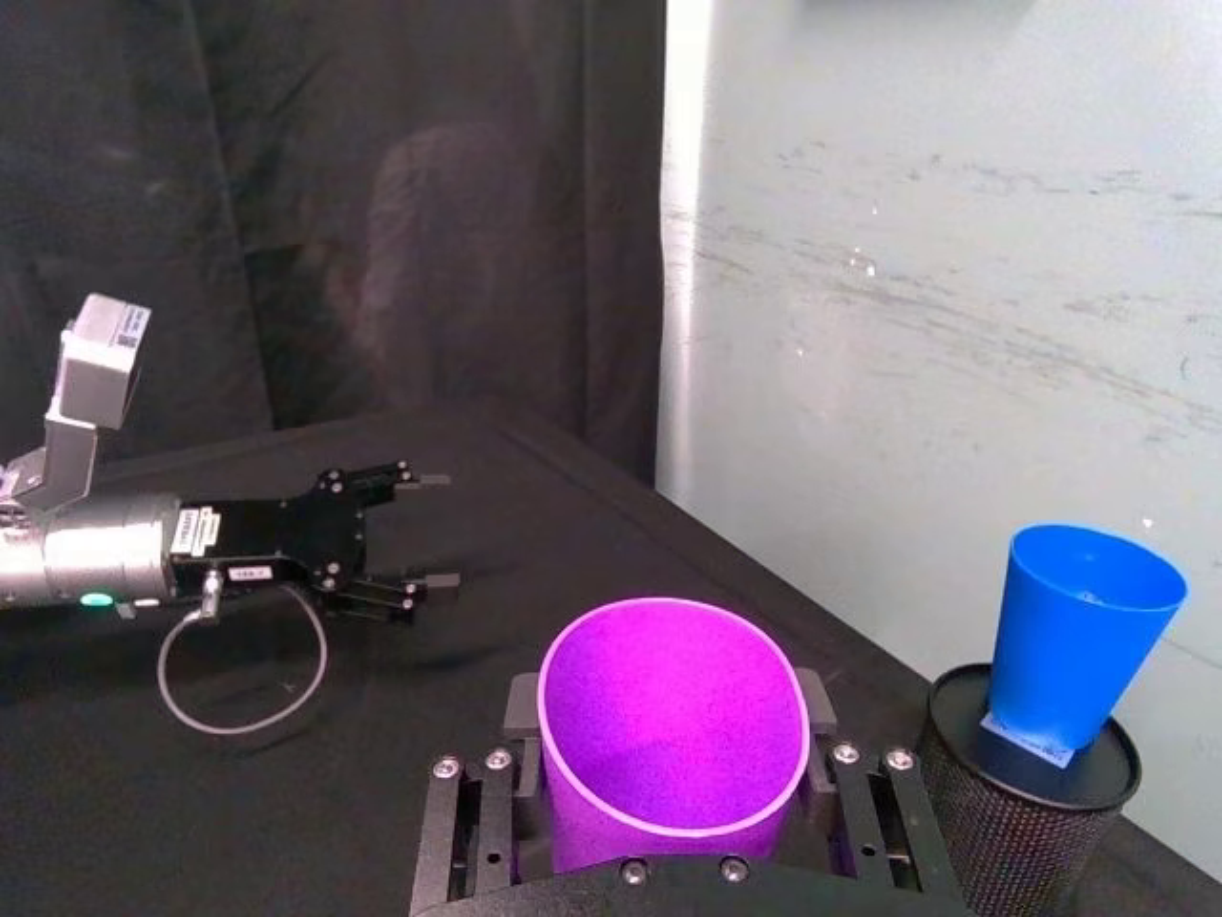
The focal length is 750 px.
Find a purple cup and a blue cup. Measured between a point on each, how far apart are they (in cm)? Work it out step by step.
Purple cup: pixel (673, 705), depth ≈ 16.8 cm
Blue cup: pixel (1075, 639), depth ≈ 28.7 cm
Gap across the image ≈ 16.6 cm
Depth gap = 28.7 − 16.8 = 11.9 cm
Straight-line distance = √(gap across the image² + depth gap²) = √(16.6² + 11.9²) = 20.4 cm
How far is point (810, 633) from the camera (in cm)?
53.3
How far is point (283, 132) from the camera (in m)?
0.74
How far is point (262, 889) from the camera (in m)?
0.35
